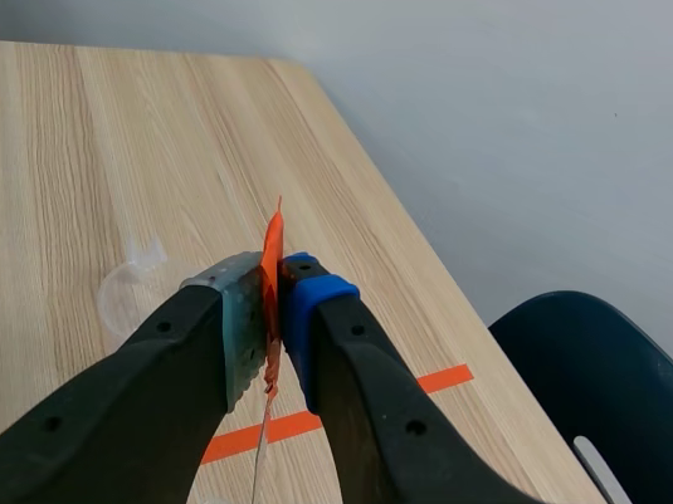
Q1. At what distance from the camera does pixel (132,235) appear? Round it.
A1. 55 centimeters

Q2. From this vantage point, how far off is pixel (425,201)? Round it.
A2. 109 centimeters

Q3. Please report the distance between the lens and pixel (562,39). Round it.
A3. 82 centimeters

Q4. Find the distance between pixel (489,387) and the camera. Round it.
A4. 56 centimeters

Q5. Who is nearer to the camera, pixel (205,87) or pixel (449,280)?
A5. pixel (449,280)

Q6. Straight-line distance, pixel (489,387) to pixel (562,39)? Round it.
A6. 60 centimeters

